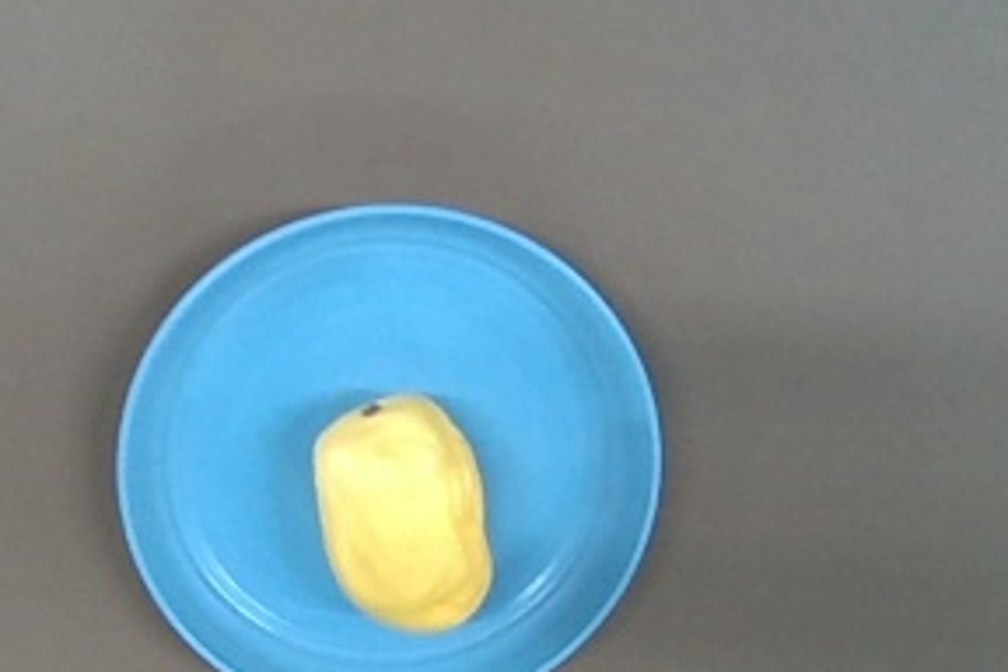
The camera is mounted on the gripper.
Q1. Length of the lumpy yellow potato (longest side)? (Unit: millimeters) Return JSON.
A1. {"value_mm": 84}

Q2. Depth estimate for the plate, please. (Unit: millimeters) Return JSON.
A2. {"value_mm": 491}

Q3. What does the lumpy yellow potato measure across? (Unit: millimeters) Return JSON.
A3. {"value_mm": 56}

